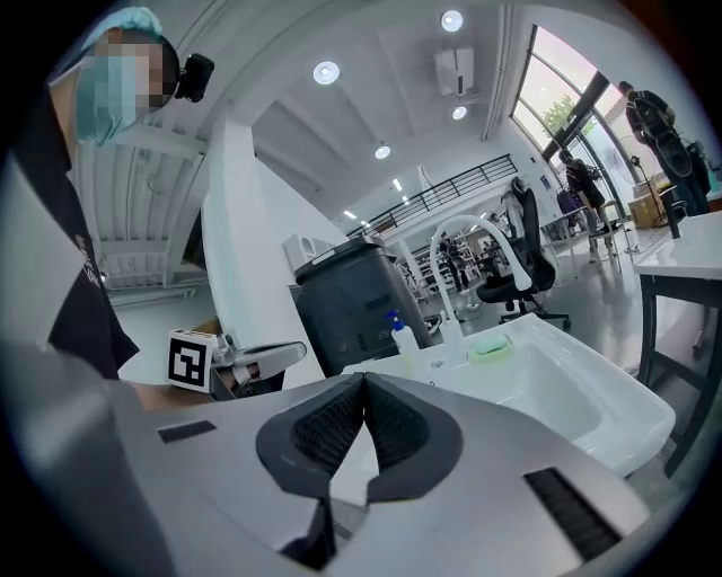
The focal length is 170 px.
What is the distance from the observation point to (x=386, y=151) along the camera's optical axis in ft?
14.58

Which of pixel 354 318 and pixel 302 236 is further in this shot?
pixel 302 236

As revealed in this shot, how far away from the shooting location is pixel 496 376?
316mm

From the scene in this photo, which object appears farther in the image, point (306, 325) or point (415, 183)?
point (415, 183)

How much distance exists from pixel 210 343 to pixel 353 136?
21.334ft

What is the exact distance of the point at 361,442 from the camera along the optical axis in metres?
0.27

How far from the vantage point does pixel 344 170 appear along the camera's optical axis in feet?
18.18

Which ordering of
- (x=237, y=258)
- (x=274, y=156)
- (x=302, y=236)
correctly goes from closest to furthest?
(x=237, y=258), (x=302, y=236), (x=274, y=156)

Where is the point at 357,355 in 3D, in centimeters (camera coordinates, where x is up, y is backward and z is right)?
(-34.1, -84.3, -3.8)

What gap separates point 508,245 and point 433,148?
6974 millimetres

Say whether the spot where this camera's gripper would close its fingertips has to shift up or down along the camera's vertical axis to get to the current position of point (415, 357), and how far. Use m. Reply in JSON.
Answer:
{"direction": "down", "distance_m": 0.141}

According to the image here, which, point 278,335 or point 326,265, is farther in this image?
point 326,265

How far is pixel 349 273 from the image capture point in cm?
84.1

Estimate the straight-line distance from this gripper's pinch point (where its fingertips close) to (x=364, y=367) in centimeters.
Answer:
55.4

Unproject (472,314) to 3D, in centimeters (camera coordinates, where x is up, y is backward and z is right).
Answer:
(-34.8, -208.5, 146.7)

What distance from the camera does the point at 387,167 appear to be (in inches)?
206.98

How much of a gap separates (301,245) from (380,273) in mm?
1623

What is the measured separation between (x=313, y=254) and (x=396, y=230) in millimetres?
3961

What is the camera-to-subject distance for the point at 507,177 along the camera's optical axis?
4076 mm

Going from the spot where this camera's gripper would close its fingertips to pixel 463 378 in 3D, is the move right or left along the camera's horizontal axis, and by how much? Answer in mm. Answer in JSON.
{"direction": "right", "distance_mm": 265}

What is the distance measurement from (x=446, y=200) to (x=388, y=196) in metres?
2.02

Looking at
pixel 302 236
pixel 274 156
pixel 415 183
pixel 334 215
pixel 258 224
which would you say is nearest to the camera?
pixel 258 224

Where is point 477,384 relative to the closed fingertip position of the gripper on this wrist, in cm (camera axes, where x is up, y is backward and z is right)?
(-17.4, -22.3, 27.6)

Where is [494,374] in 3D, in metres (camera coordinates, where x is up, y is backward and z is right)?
(-0.206, -0.327, 0.315)

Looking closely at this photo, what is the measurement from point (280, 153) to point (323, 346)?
587.0 centimetres

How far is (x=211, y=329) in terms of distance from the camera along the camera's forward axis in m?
1.22

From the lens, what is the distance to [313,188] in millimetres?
5769
